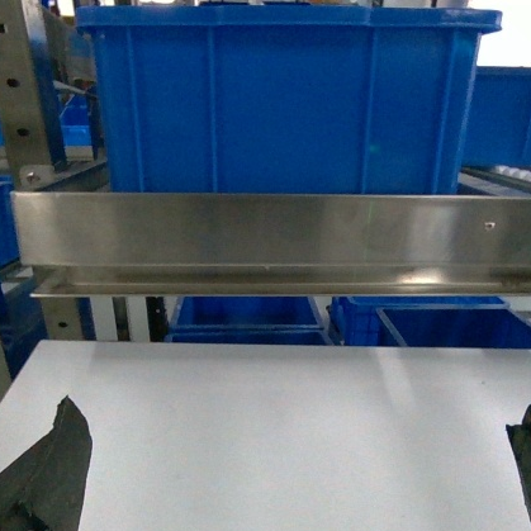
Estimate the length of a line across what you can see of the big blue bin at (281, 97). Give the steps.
Actual size ≈ 33.0 cm
Endpoints: (100, 96), (470, 99)
Size in pixels = √((470 − 100)² + (99 − 96)²) = 370 px
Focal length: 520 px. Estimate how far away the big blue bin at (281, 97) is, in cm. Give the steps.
Depth = focal length × actual size / size in pixels = 520 × 33.0 / 370 = 46.4 cm
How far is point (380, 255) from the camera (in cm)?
49.3
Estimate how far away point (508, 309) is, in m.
1.255
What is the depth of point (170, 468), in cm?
42.8
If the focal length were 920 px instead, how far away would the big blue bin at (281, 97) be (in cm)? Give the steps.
Depth = focal length × actual size / size in pixels = 920 × 33.0 / 370 = 82.1 cm
